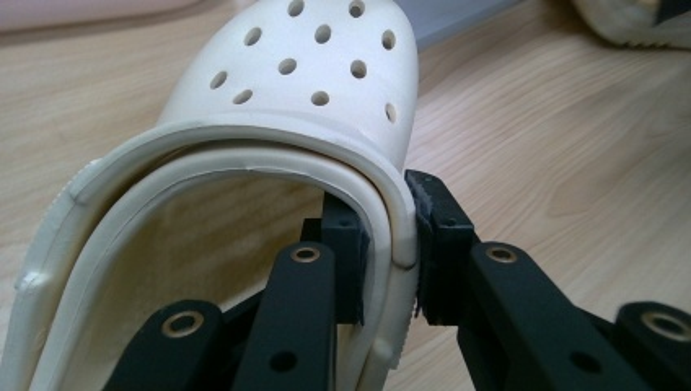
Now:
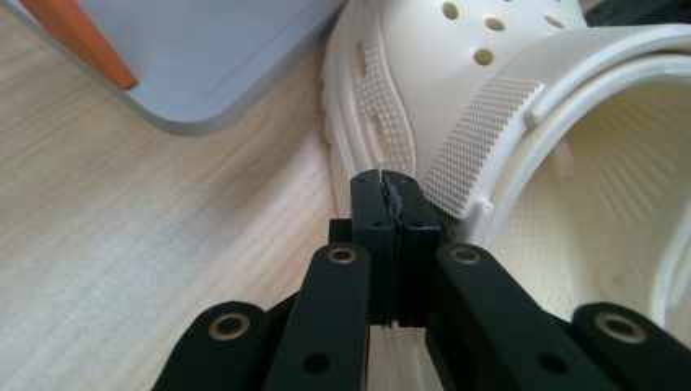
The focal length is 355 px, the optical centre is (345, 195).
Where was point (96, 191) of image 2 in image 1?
hidden
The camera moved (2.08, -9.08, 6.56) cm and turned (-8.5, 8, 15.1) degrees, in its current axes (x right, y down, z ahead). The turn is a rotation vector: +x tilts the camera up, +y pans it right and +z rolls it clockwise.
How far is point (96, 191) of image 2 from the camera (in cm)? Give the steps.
In image 1: hidden, so can't triangulate
Depth: about 13.2 cm
